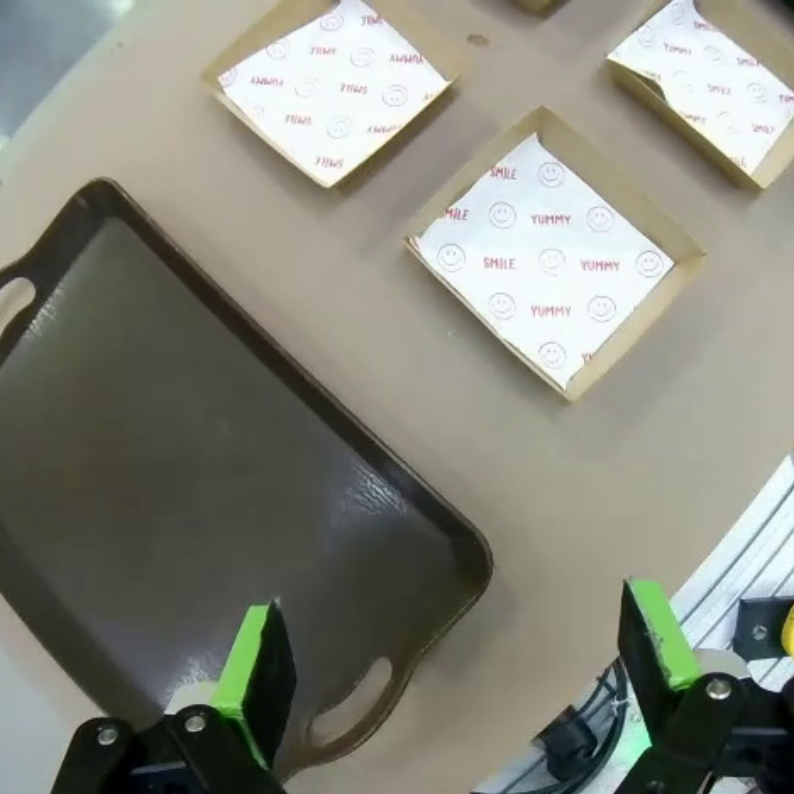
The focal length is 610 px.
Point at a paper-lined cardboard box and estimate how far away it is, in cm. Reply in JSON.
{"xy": [540, 236], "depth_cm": 38.4}
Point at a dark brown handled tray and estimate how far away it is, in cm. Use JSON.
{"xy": [141, 469], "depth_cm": 37.9}
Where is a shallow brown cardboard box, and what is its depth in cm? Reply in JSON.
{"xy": [559, 136], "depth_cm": 37.5}
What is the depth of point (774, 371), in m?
0.381
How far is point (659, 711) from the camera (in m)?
0.103
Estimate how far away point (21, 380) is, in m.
0.383
